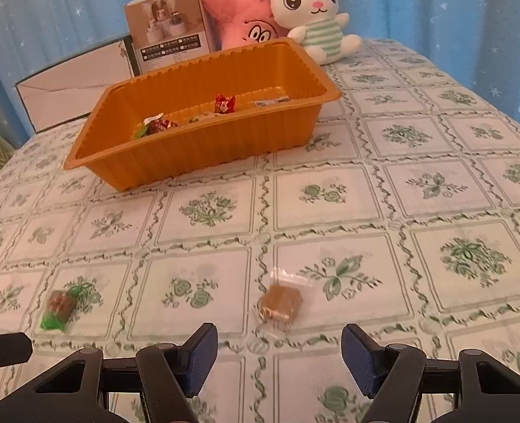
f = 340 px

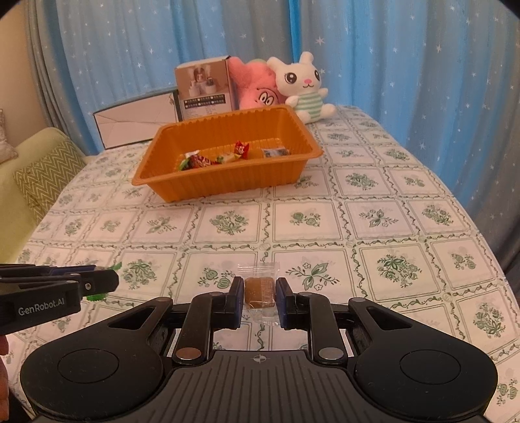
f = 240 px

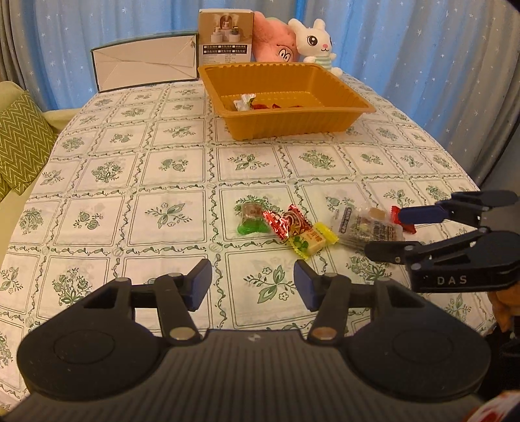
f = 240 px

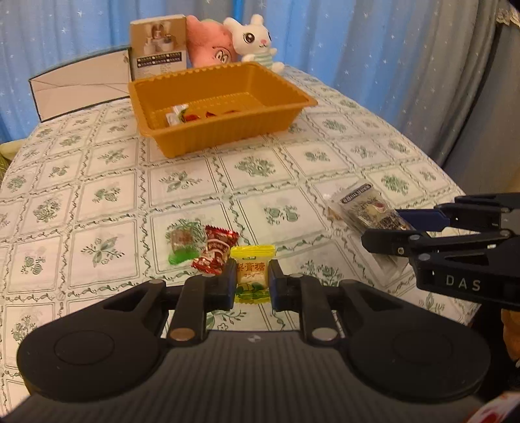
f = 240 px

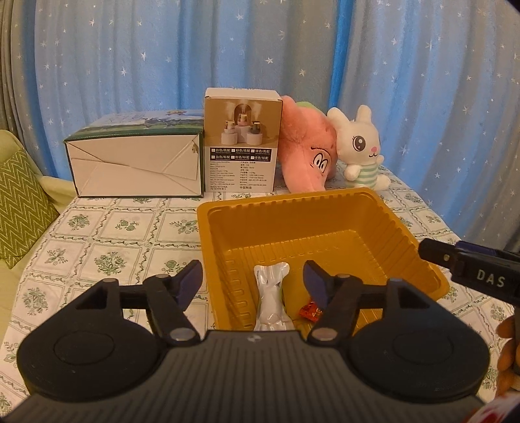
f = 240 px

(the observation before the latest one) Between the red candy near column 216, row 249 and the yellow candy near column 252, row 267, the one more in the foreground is the yellow candy.
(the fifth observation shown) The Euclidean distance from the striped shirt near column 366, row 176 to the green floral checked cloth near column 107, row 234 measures 48cm.
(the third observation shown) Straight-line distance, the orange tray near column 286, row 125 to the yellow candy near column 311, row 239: 20cm.
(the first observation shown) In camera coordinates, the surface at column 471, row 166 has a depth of 28cm.
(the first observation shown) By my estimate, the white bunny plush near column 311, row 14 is 49cm from the camera.
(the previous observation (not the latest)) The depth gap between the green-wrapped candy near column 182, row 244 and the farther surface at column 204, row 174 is 9cm.
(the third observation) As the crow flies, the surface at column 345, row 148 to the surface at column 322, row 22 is 46cm.
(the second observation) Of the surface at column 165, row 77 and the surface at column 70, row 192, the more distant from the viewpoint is the surface at column 165, row 77.
